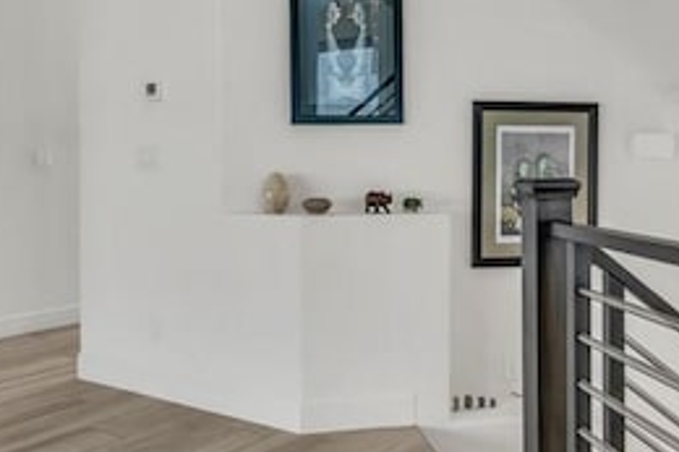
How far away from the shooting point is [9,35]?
4854 millimetres

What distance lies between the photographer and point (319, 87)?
3446mm

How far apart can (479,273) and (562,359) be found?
1.89 metres

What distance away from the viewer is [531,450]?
1.85 metres

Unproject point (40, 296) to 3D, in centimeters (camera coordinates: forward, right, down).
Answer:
(520, -200, 46)

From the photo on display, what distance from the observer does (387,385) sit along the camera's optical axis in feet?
11.1

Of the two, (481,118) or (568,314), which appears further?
(481,118)

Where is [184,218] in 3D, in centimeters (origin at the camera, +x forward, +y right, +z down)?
(356, -72, -4)

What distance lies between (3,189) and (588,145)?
357cm

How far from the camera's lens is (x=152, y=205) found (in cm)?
368

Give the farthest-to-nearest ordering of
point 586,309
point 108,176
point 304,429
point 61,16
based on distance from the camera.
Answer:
point 61,16
point 108,176
point 304,429
point 586,309

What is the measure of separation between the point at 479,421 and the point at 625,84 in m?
1.78

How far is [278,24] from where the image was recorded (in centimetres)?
341

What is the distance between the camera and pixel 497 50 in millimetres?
3595

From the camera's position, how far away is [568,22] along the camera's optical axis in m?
3.62

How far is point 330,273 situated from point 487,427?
1.01m

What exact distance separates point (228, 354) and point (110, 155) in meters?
1.19

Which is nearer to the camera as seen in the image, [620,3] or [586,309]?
[586,309]

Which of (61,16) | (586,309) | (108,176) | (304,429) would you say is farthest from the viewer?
(61,16)

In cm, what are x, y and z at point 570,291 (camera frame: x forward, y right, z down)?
(173, 53, 14)

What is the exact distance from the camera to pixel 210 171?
3442mm

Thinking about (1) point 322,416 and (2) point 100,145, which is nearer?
(1) point 322,416

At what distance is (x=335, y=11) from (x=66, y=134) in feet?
8.71
